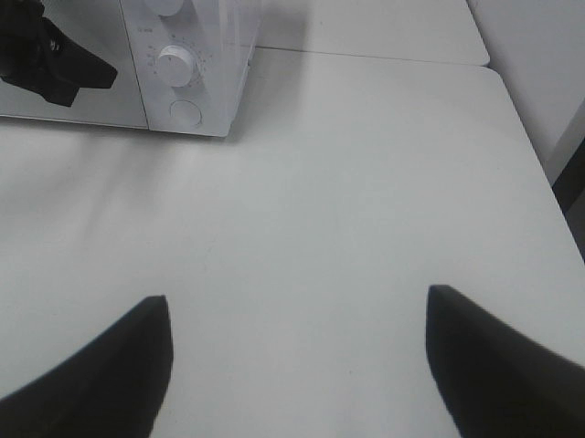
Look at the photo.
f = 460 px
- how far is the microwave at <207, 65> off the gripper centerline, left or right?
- 3.3 in to the left
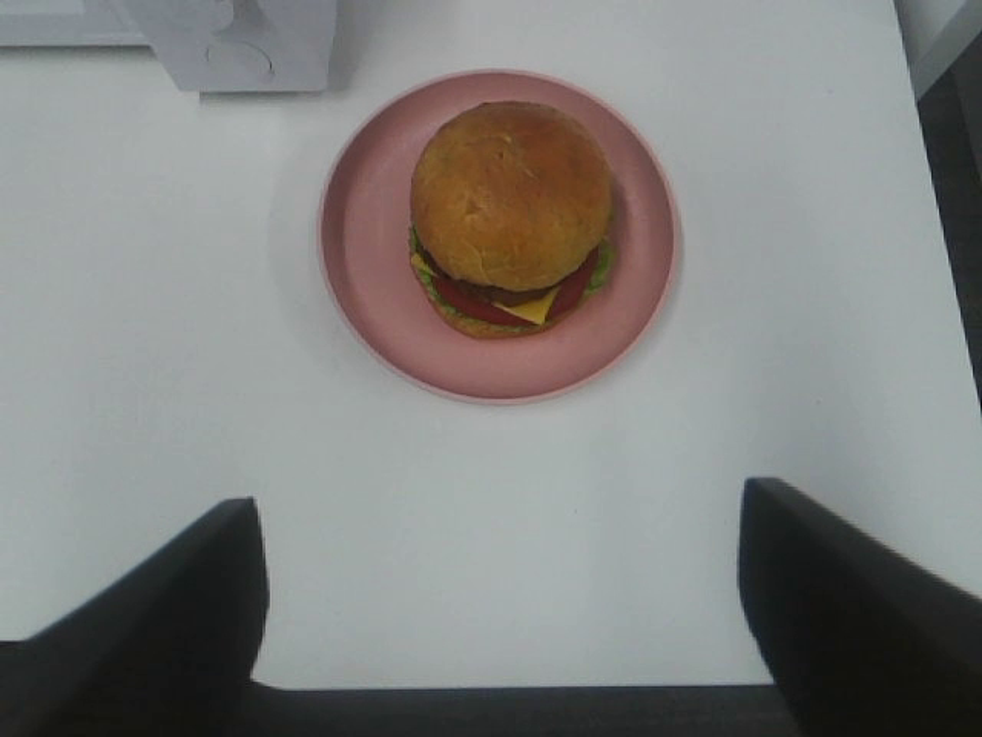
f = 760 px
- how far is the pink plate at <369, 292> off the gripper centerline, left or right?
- 2.7 in to the left
